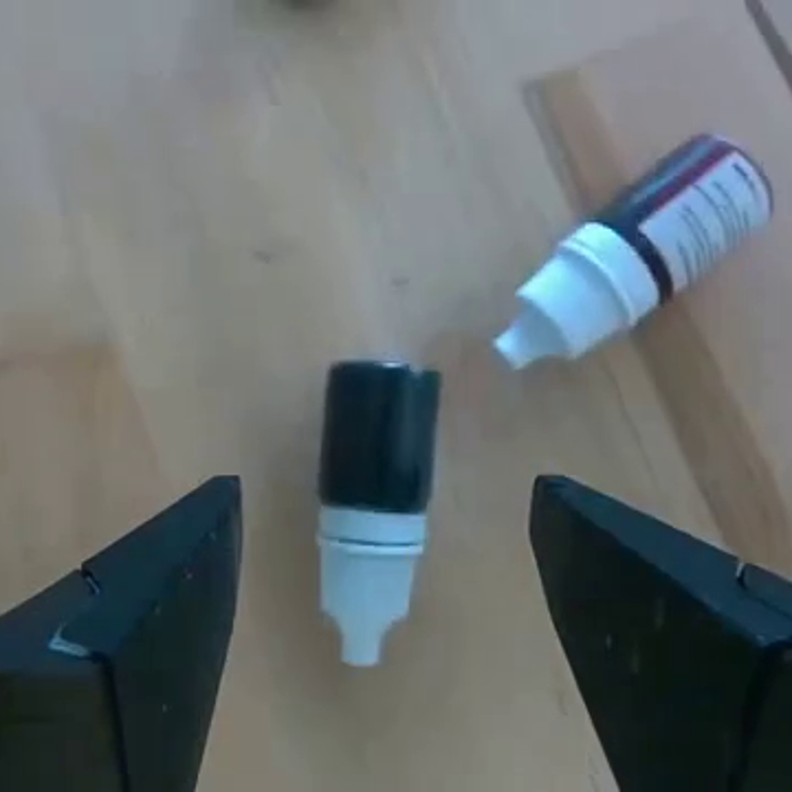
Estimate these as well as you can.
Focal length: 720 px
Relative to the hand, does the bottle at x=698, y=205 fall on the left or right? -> right
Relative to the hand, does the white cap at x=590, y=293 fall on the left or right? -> right
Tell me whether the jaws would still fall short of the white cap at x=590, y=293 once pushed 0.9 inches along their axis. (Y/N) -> N
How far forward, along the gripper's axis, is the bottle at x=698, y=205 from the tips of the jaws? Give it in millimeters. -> 14
